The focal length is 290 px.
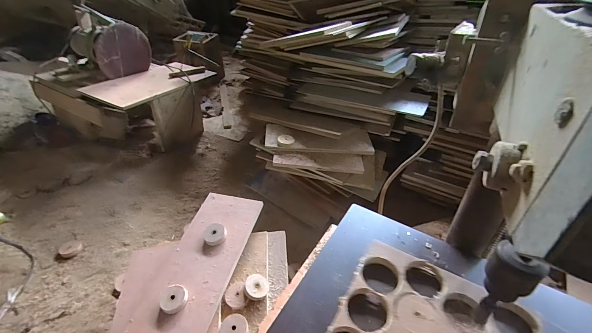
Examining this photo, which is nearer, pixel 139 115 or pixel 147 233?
pixel 147 233

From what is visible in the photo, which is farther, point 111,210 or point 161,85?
point 161,85

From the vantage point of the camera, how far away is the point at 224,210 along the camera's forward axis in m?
0.933

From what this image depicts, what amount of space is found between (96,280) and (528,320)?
114.5cm

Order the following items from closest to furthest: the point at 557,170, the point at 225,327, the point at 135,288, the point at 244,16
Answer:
1. the point at 557,170
2. the point at 225,327
3. the point at 135,288
4. the point at 244,16

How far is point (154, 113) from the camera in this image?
1353 millimetres

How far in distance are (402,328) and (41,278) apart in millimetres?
1137

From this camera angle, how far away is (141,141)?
64.37 inches

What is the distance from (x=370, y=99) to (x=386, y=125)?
0.179 m

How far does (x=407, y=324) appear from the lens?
424 mm

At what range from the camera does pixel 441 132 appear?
51.63 inches

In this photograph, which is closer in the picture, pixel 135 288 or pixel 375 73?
pixel 135 288

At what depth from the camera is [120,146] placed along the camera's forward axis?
1544mm

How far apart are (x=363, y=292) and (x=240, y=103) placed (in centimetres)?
173.3

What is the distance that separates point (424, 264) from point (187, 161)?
1201 millimetres

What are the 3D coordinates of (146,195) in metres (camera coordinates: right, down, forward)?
(-0.653, 0.125, 1.269)

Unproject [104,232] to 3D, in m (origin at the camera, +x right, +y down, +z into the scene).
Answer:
(-0.732, 0.251, 1.108)

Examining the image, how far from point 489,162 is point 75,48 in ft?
6.538

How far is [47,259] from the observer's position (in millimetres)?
1033

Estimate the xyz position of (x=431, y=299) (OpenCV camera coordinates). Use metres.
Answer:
(0.215, 0.212, 0.460)

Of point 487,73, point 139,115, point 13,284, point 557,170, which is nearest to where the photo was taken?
point 557,170

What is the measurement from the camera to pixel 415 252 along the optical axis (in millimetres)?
555

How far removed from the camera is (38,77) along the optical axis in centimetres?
153.9
